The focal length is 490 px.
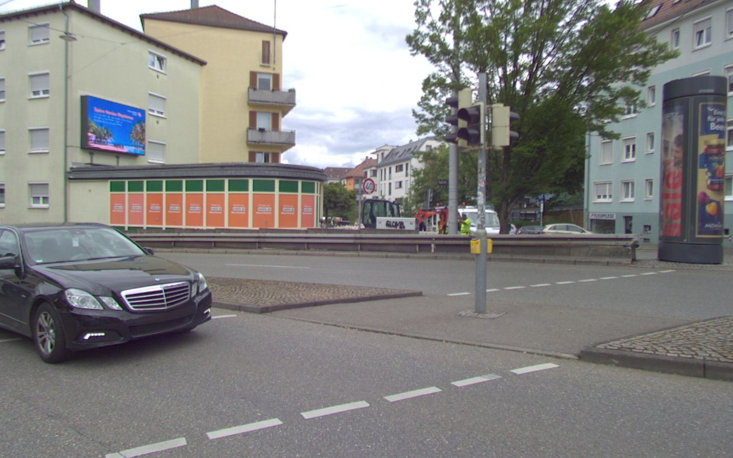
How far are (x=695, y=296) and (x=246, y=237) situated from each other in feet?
47.1

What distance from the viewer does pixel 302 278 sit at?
11.4 meters

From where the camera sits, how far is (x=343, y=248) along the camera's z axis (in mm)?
17483

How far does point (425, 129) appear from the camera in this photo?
18553 mm

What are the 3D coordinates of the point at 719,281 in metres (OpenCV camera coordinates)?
(7.24, 1.04, 10.66)

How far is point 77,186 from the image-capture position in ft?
80.7

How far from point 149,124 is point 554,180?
24381 millimetres

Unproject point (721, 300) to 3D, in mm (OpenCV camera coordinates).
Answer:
(5785, 1130, 8475)

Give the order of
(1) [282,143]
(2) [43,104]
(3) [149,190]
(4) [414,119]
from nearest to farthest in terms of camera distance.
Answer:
(4) [414,119] → (3) [149,190] → (2) [43,104] → (1) [282,143]

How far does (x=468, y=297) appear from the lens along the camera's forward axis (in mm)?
8933

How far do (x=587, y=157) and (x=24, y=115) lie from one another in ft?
91.5

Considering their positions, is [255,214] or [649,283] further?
[255,214]

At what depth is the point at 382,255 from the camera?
53.8 ft

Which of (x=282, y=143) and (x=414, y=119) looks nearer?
(x=414, y=119)

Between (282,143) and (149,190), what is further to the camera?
(282,143)

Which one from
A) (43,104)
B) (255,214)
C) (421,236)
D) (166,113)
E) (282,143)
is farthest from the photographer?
(282,143)

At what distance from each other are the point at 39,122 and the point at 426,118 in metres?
20.9

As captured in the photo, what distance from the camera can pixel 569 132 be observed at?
15034 mm

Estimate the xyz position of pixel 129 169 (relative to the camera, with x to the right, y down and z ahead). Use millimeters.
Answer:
(-11726, -2840, 23492)

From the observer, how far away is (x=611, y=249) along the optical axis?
14052 millimetres

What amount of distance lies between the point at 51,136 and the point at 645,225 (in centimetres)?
3896

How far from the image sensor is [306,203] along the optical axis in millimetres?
22873

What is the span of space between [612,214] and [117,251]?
131 ft
